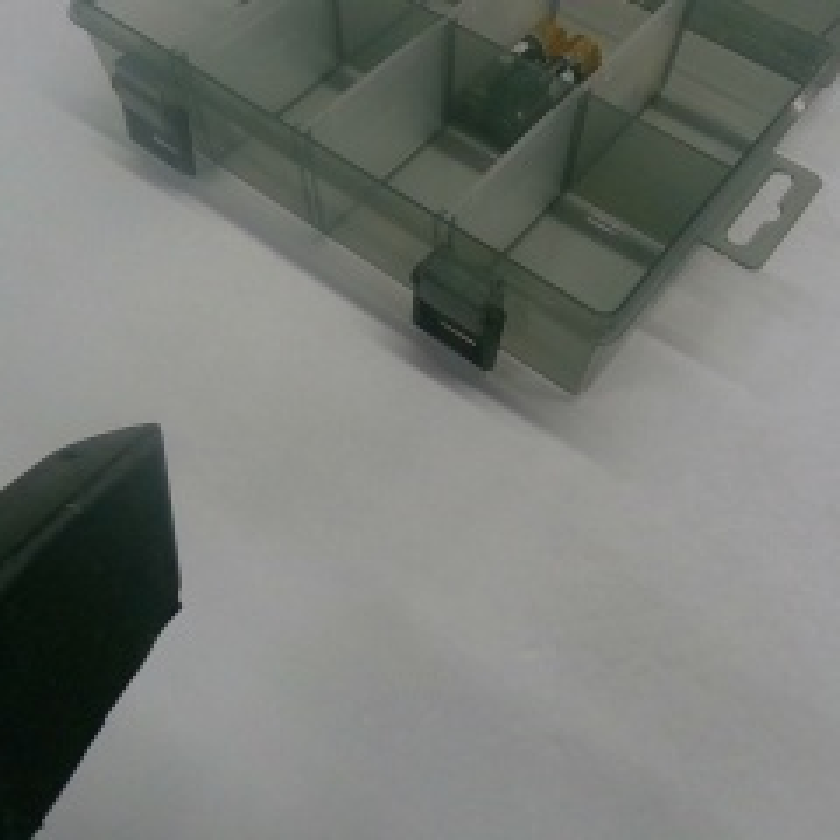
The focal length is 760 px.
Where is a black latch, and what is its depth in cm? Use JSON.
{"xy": [460, 313], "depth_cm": 19.5}
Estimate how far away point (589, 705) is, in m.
0.176
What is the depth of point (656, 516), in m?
0.198
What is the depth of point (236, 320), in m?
0.222
